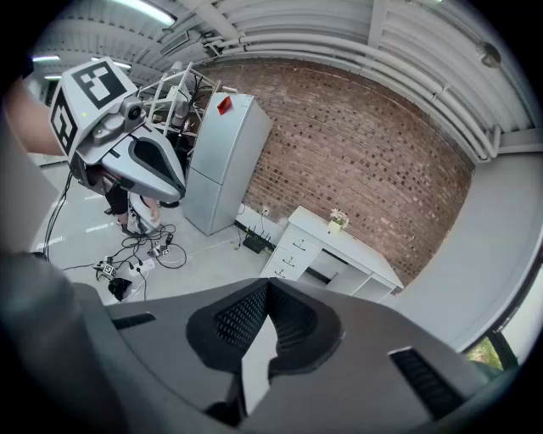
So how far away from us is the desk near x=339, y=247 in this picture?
944 mm
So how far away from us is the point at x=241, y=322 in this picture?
68 mm
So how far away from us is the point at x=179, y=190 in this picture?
144 mm
